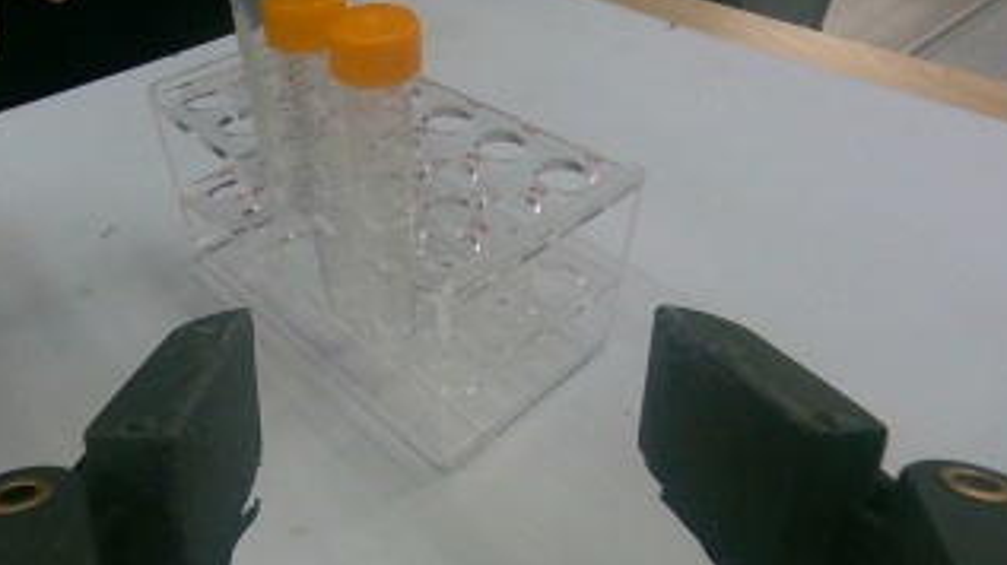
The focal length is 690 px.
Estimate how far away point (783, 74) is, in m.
0.39
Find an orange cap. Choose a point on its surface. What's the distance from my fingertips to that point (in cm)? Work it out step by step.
Where the fingertips would meet: at (457, 405), depth ≈ 11.2 cm
Orange cap: at (376, 30), depth ≈ 14.9 cm
Forward = object depth - fingertip depth = 14.9 - 11.2 = 3.7 cm
Right of the fingertips ≈ -1.4 cm
Down from the fingertips ≈ -7.9 cm
Distance = sqrt(forward^2 + right^2 + down^2) = sqrt(3.7^2 + (-1.4)^2 + (-7.9)^2) = 8.8 cm
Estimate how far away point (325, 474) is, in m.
0.22
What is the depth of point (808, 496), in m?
0.07
